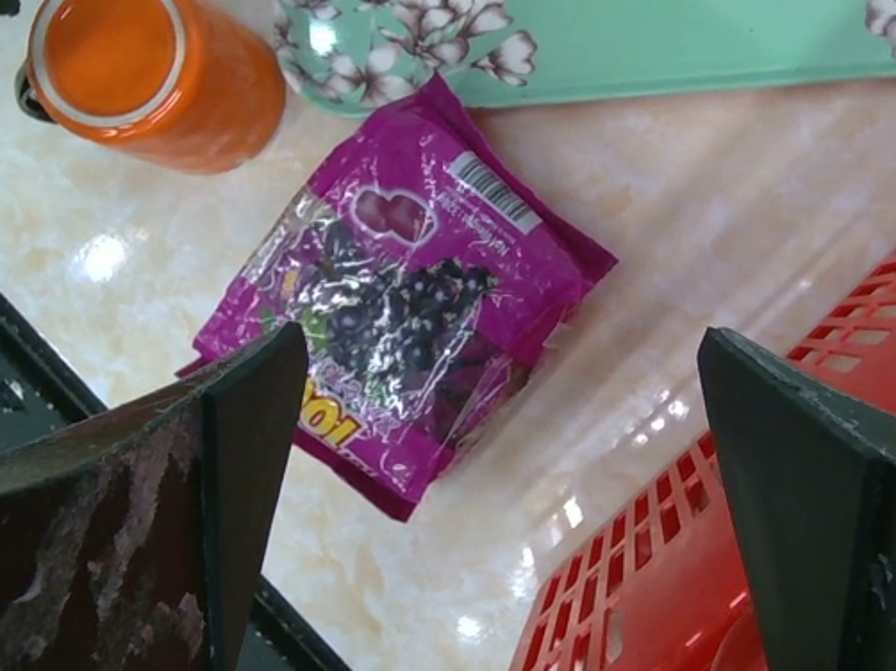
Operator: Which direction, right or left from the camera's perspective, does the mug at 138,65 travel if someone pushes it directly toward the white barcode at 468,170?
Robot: right
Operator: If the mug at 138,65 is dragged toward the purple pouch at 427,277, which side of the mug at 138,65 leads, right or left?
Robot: right
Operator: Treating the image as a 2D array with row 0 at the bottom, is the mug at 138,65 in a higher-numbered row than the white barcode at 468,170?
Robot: yes
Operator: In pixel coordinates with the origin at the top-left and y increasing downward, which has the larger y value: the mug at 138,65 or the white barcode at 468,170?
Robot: the white barcode
